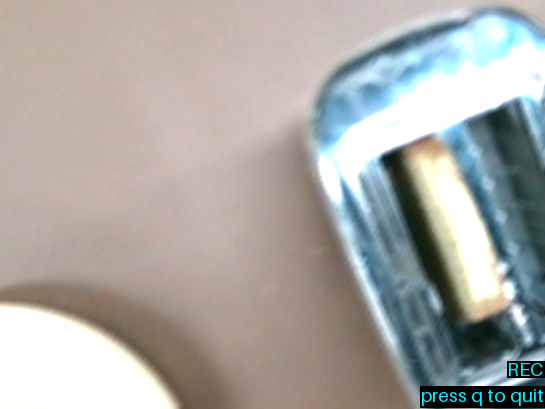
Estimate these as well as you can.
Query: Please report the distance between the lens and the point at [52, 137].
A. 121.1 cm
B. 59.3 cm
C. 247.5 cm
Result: B
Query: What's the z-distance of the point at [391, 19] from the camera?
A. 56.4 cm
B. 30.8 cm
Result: A
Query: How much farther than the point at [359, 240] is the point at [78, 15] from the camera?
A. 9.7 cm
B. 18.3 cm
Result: B
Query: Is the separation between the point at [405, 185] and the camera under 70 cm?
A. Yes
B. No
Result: A
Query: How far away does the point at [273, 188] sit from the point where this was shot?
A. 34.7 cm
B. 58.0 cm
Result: B
